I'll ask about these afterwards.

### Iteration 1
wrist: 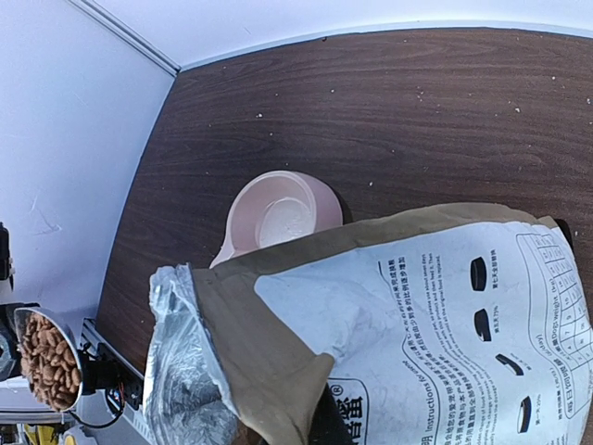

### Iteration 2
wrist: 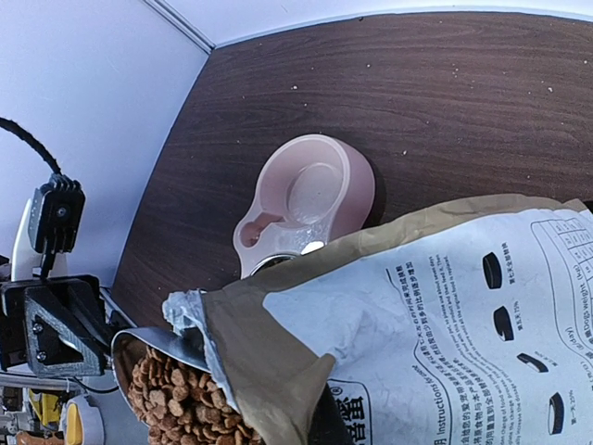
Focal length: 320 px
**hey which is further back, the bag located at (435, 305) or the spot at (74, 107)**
The spot at (74, 107)

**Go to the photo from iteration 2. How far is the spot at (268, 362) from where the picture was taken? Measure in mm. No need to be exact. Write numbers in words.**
Eighty-nine millimetres

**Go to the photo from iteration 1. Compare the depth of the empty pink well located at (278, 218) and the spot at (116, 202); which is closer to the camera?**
The empty pink well located at (278, 218)

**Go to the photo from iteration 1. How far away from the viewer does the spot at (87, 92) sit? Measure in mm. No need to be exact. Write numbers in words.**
Five hundred ninety-five millimetres

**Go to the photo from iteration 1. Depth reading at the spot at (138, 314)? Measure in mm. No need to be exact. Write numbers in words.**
Five hundred fifty-six millimetres

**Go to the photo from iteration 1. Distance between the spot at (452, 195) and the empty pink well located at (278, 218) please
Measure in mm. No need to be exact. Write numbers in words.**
Two hundred thirty-five millimetres

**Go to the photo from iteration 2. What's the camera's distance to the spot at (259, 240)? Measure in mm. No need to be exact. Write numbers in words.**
Three hundred ninety-three millimetres

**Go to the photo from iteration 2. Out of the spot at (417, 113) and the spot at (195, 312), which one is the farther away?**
The spot at (417, 113)

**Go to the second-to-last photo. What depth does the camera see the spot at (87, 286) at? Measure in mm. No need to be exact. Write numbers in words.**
Six hundred fifty-six millimetres

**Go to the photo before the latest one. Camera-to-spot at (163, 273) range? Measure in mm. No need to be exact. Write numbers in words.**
One hundred fifteen millimetres

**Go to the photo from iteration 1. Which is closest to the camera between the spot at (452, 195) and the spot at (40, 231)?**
The spot at (452, 195)

